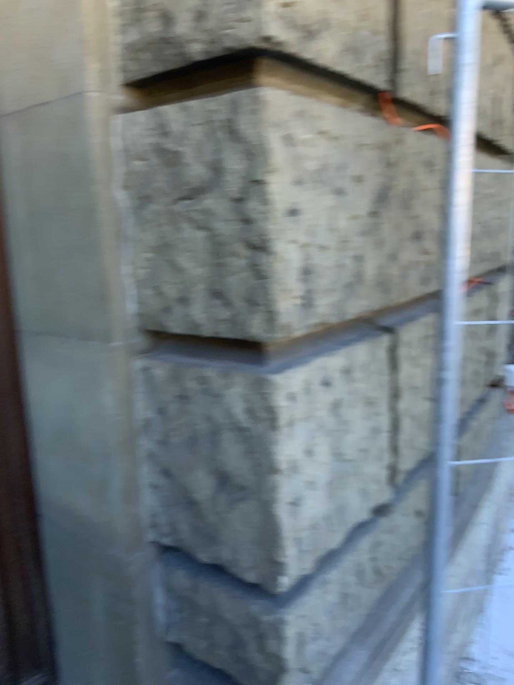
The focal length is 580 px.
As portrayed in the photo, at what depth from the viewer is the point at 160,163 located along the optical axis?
1.14 meters

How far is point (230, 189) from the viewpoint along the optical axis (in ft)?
3.45

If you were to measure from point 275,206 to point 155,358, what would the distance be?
1.50 ft

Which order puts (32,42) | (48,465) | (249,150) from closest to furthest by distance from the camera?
(249,150), (32,42), (48,465)

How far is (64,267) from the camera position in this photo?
4.27 feet

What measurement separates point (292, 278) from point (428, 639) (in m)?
1.00

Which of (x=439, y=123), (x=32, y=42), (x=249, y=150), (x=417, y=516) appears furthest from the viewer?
(x=417, y=516)

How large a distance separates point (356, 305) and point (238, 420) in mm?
386

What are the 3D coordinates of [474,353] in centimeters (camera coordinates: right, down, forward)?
(92, 5, 247)

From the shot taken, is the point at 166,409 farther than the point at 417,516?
No

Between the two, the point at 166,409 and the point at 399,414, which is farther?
the point at 399,414

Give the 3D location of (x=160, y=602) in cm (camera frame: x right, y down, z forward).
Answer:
(-24, 64, 141)

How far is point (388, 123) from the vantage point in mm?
1408

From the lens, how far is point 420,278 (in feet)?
5.52

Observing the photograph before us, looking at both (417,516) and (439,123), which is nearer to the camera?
(439,123)

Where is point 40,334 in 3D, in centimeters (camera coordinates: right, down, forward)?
(-53, -1, 140)

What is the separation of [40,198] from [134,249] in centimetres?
27

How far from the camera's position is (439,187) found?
5.52 feet

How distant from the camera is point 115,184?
3.98ft

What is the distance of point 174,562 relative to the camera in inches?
54.6

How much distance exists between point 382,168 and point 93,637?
1.39 meters

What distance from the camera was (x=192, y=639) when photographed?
1.36 m

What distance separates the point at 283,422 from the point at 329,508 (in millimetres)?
290
